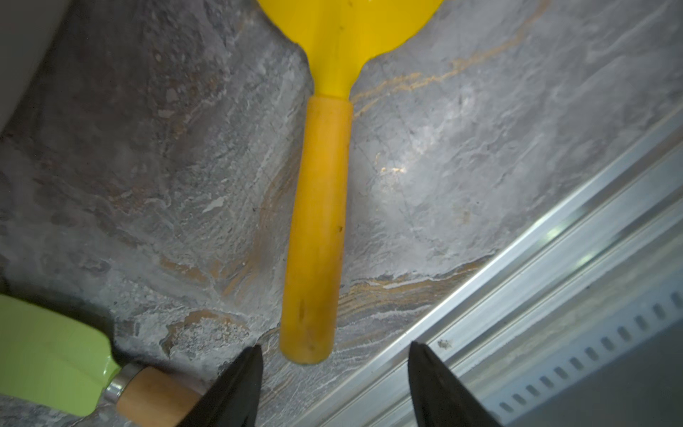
> Side offset from my fingertips to the yellow shovel? Give it in meters. Use signs: + is right.
0.003
> Along the gripper's forward direction, how far do the fingertips have left to the yellow shovel? Give it in meters.
0.033
> To aim at the yellow shovel, must I shift up or down in what my camera sees?
up
